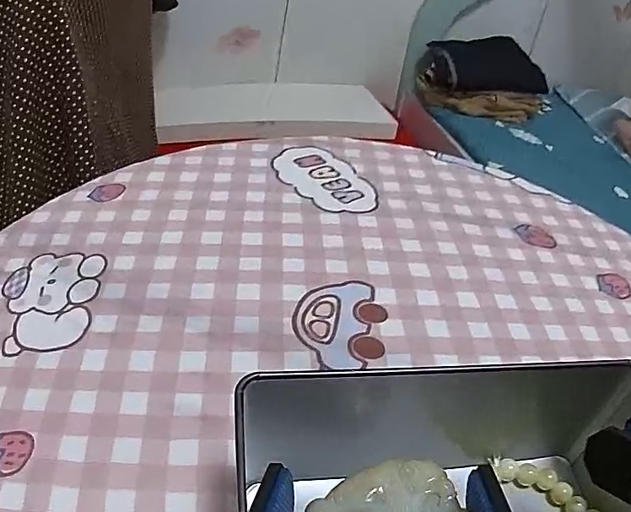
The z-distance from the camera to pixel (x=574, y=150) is 1248 millimeters.
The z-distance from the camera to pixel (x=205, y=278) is 276 millimeters.
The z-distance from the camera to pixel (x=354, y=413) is 157 millimeters.
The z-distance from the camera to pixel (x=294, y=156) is 395 millimeters.
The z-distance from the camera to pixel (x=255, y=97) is 1352 millimeters.
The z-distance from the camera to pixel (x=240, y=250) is 298 millimeters.
